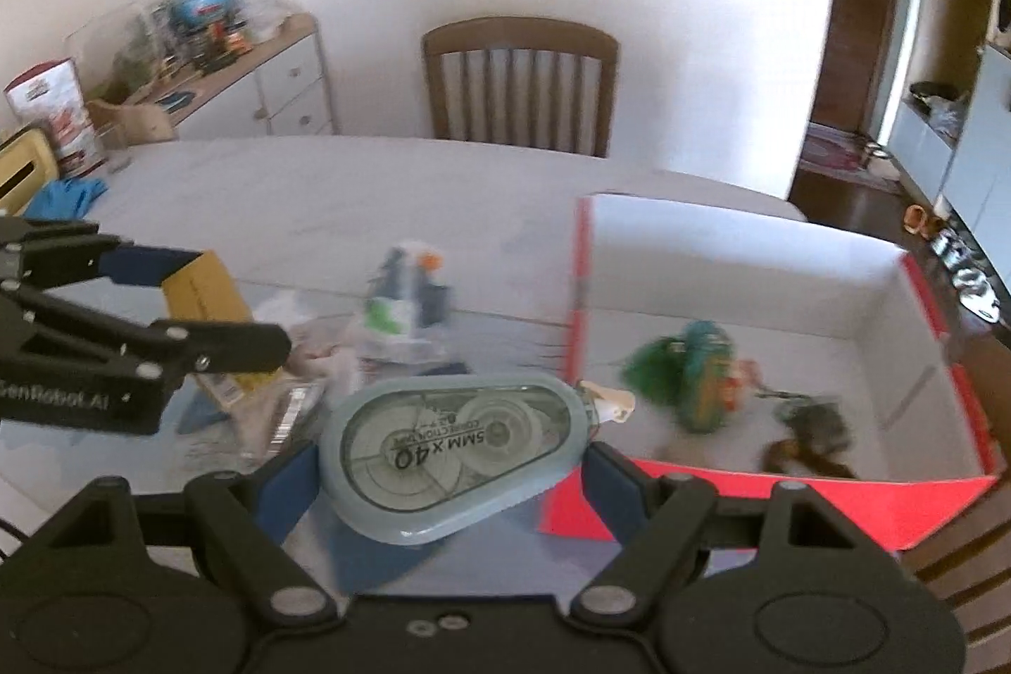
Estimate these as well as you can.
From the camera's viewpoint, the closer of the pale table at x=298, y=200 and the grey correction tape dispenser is the grey correction tape dispenser.
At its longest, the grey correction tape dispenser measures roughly 7.0 cm.
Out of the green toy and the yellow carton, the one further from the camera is the green toy.
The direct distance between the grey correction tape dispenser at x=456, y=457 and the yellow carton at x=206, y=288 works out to 13.1 cm.
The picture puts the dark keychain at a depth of 31.0 cm.
